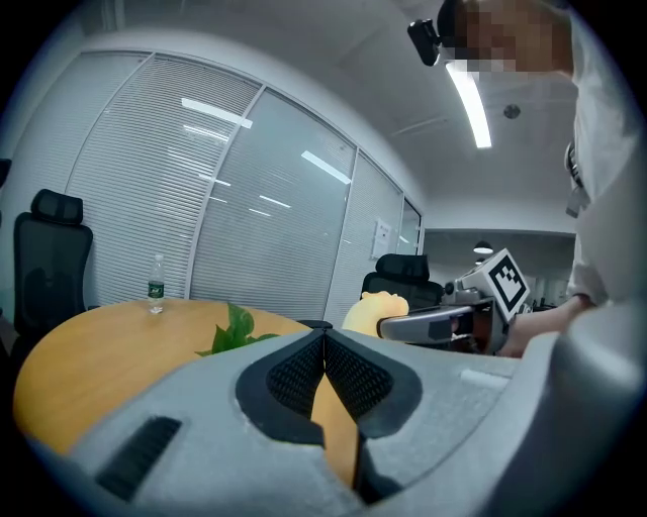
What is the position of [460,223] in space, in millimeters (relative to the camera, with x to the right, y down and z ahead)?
(2398, -560, 2158)

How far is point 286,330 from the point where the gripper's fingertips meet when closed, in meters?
0.625

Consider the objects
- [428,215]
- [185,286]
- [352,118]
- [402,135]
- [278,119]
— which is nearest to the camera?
[185,286]

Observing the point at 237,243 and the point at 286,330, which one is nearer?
the point at 286,330

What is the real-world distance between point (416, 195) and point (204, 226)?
3056 mm

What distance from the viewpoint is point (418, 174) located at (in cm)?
250.6

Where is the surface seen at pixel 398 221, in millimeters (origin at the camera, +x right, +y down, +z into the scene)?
(1068, -488, 2065)

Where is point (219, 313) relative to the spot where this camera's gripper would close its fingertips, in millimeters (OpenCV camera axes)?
(-488, 214, 482)

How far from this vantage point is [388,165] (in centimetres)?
189.0

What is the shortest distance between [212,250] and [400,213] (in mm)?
2312

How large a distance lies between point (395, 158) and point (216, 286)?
2.737 m

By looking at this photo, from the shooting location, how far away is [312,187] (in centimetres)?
119.9

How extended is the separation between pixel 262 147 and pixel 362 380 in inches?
50.82

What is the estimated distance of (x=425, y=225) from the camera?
2.711 meters

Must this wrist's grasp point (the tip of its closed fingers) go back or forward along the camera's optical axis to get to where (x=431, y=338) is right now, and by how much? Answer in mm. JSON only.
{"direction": "forward", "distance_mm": 27}

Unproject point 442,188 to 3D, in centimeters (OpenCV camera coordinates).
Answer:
(235.6, -135.0, 248.7)

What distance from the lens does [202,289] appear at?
785mm

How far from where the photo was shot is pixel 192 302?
0.596m

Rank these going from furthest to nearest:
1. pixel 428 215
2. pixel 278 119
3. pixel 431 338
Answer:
1. pixel 428 215
2. pixel 278 119
3. pixel 431 338

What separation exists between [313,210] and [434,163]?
2.981m

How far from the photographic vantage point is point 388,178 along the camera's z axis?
1886mm

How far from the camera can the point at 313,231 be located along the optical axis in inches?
48.53

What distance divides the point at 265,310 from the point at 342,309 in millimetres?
765

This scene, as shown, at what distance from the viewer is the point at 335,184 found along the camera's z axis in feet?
4.376

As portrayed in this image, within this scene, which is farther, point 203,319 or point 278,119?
point 278,119

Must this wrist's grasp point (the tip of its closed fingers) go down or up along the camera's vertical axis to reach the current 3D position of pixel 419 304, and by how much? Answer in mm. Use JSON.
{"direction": "down", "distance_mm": 193}

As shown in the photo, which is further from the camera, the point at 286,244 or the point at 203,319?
the point at 286,244
